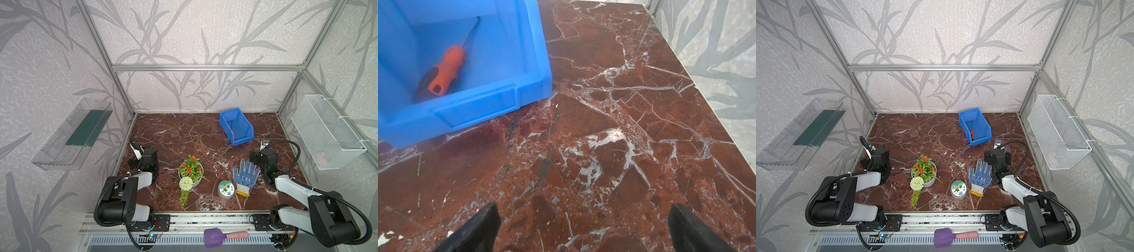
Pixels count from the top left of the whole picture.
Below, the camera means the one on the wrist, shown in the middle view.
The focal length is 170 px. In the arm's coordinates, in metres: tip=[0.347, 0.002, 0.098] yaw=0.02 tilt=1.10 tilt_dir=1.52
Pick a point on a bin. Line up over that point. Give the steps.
Bin: at (534, 45)
Where the gripper would land: (568, 227)
Offset right in the image: about -0.045 m
Offset up in the image: about 0.139 m
Image right, in the arm's axes = (cos(yaw), sin(yaw)) = (cos(0.02), sin(0.02)) = (1.000, 0.020)
Image up, in the arm's axes = (-sin(yaw), cos(yaw)) = (-0.020, 1.000)
Move = offset right * image right + offset up * image up = -0.045 * (1.000, 0.020) + 0.139 * (-0.020, 1.000) = (-0.048, 0.138) m
New position = tip + move = (0.347, 0.002) + (-0.048, 0.138) = (0.299, 0.140) m
Length of the move = sqrt((-0.048)^2 + 0.138^2) = 0.146 m
Lined up before moving (within 0.02 m)? 0.146 >= 0.02, so no
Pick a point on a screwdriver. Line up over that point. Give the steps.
Screwdriver: at (445, 71)
Where the gripper would land: (568, 227)
Offset right in the image: about -0.151 m
Offset up in the image: about 0.142 m
Image right, in the arm's axes = (cos(yaw), sin(yaw)) = (cos(0.02), sin(0.02)) = (1.000, 0.020)
Image up, in the arm's axes = (-sin(yaw), cos(yaw)) = (-0.020, 1.000)
Move = offset right * image right + offset up * image up = -0.151 * (1.000, 0.020) + 0.142 * (-0.020, 1.000) = (-0.154, 0.139) m
New position = tip + move = (0.347, 0.002) + (-0.154, 0.139) = (0.193, 0.141) m
Length of the move = sqrt((-0.154)^2 + 0.139^2) = 0.207 m
Lined up before moving (within 0.02 m)? 0.207 >= 0.02, so no
